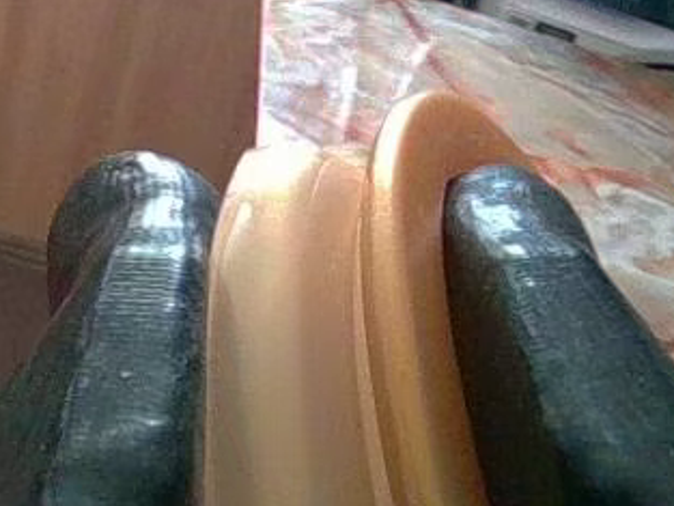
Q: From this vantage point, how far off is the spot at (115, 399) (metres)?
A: around 0.06 m
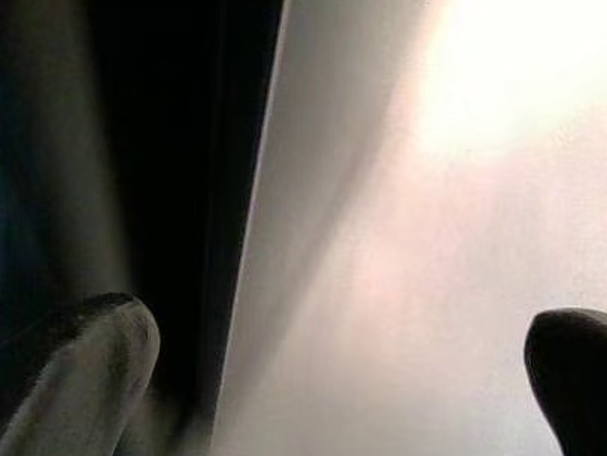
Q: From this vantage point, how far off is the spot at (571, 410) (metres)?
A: around 0.08 m
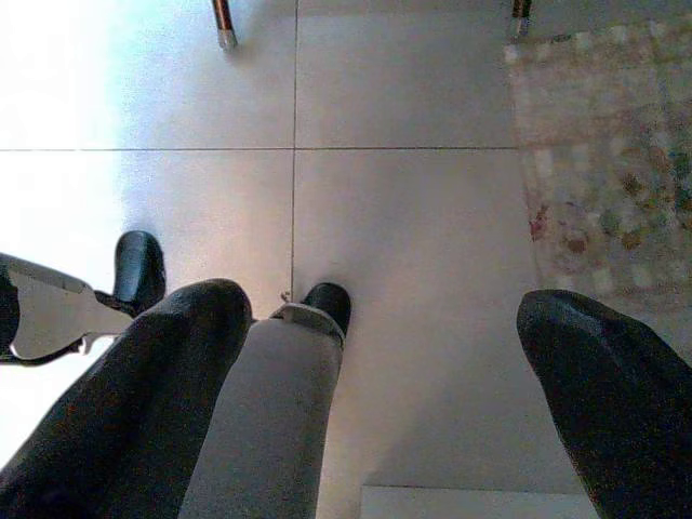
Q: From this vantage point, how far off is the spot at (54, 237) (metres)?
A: around 0.66 m
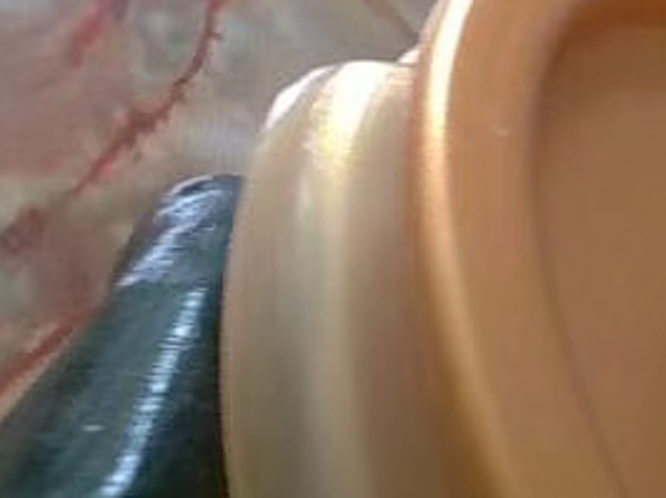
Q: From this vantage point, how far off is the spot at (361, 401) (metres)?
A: around 0.06 m
